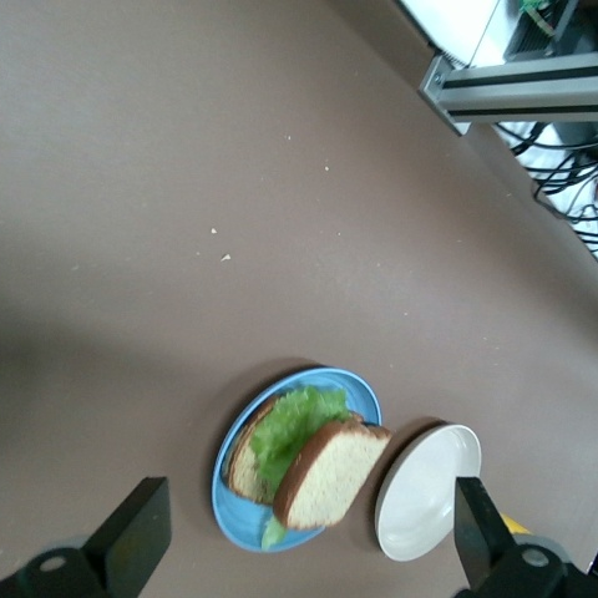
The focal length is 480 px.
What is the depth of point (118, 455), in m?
0.39
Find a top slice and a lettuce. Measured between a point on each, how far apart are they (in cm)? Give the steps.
Top slice: at (330, 474), depth ≈ 46.3 cm
Lettuce: at (290, 426), depth ≈ 46.2 cm
Gap across the image ≈ 6.0 cm
Depth gap = 46.3 - 46.2 = 0.1 cm
Distance = √(gap across the image² + depth gap²) = √(6.0² + 0.1²) = 6.0 cm
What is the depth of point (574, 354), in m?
0.88
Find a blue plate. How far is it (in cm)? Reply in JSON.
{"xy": [229, 506], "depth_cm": 46.4}
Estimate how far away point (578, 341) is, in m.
0.87
